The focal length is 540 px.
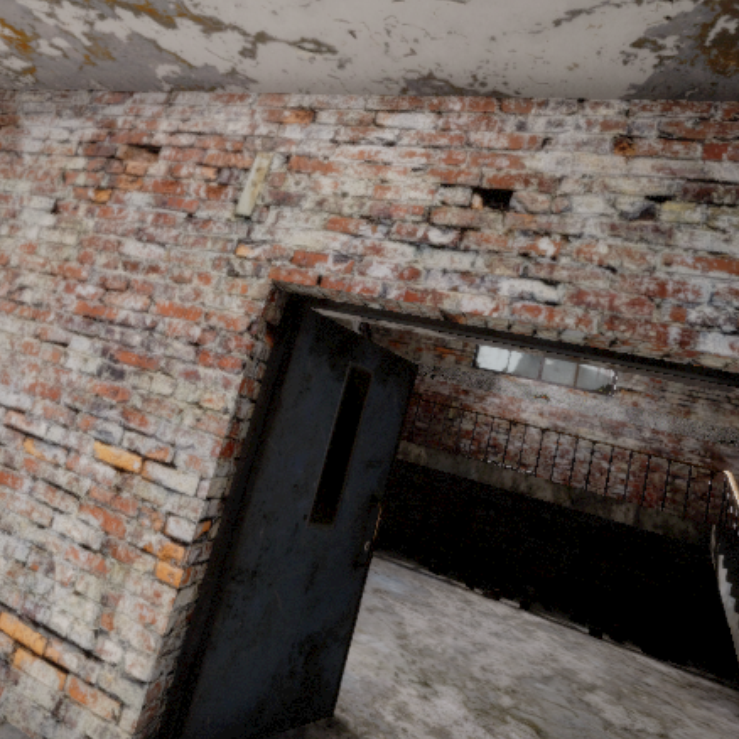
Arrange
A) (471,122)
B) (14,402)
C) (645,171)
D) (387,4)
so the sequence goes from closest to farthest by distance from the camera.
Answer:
(387,4)
(645,171)
(471,122)
(14,402)

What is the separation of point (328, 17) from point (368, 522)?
8.96ft

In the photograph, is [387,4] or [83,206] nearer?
[387,4]

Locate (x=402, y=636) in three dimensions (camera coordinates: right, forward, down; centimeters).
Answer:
(27, 521, 242)

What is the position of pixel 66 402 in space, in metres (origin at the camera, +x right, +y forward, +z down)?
(-1.55, 2.64, 0.16)

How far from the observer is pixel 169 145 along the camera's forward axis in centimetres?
281

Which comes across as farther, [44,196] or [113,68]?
[44,196]

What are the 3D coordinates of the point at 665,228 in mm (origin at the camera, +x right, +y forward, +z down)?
(1097, 2103, -539)

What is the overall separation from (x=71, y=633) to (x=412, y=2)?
298 cm

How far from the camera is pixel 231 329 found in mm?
2481

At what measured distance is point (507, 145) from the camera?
232cm

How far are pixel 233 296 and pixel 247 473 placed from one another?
2.81 ft

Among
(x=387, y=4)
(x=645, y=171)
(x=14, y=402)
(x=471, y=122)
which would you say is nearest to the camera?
(x=387, y=4)

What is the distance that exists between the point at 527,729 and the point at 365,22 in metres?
4.52

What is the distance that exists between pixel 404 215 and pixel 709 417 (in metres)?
9.69

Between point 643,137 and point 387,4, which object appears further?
point 643,137

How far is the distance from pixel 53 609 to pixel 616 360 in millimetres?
2683

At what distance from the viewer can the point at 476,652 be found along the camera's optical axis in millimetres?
5461

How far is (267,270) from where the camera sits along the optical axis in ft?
8.19

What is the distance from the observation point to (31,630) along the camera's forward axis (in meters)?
2.44

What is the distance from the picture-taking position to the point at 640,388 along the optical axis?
10.4m

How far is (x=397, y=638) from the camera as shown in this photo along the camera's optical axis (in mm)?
5118

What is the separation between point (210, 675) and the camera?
8.41 ft
